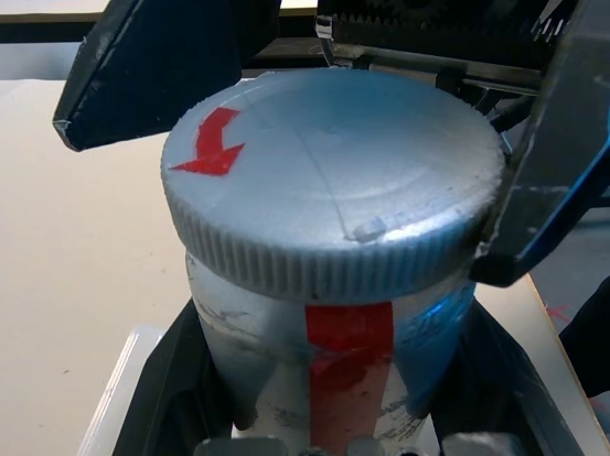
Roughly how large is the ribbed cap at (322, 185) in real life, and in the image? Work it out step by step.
Real span ≈ 5.2 cm
Edge pixels: (162, 172), (490, 199)
Span in pixels = sqrt((490 - 162)^2 + (199 - 172)^2) = 329 px
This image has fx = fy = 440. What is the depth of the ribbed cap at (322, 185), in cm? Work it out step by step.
Distance = focal length * real span / span in pixels = 440 * 5.2 / 329 = 7.0 cm
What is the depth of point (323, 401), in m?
0.082
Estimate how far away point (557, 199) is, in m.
0.056
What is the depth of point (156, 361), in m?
0.095
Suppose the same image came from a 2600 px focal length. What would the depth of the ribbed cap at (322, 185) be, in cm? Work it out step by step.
Distance = focal length * real span / span in pixels = 2600 * 5.2 / 329 = 41.1 cm
